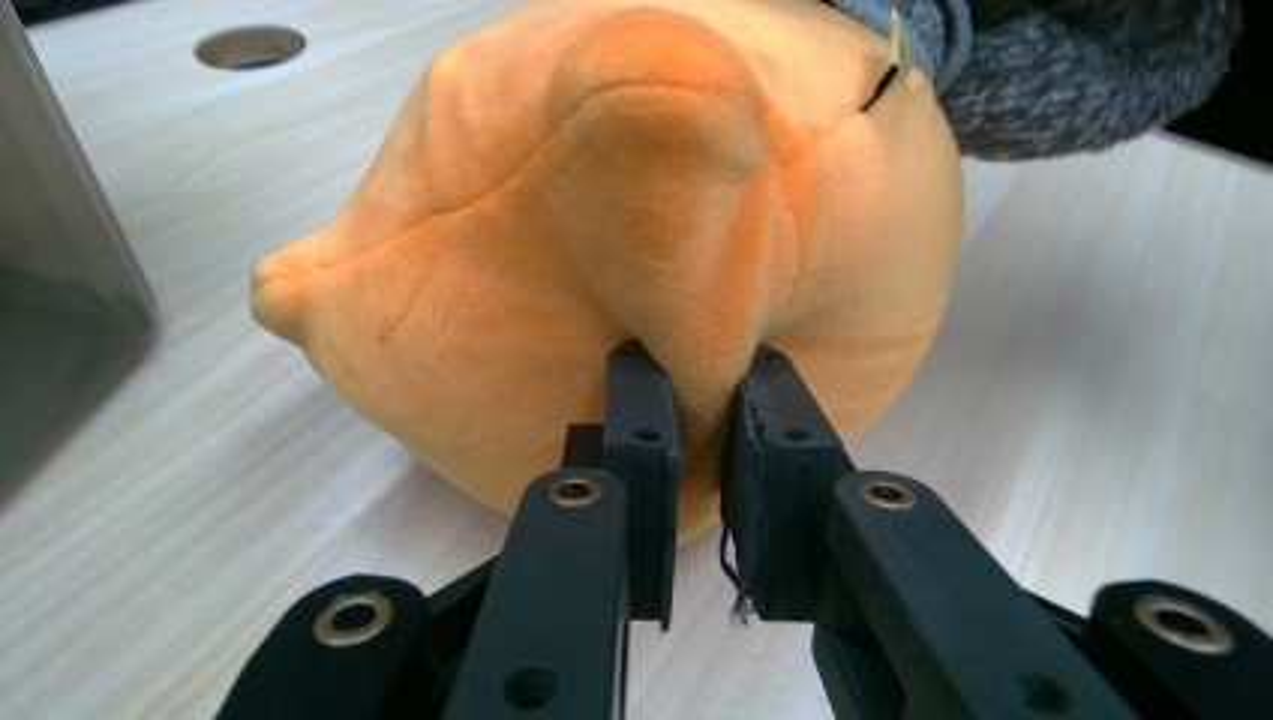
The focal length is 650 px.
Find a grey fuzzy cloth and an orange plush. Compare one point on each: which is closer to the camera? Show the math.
Grey fuzzy cloth: pixel (1064, 76), depth ≈ 14.2 cm
Orange plush: pixel (644, 184), depth ≈ 8.7 cm
Comparison: 8.7 < 14.2
Closer: orange plush
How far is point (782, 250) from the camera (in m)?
0.10
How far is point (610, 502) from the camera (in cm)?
6.9
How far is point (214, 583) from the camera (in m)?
0.15
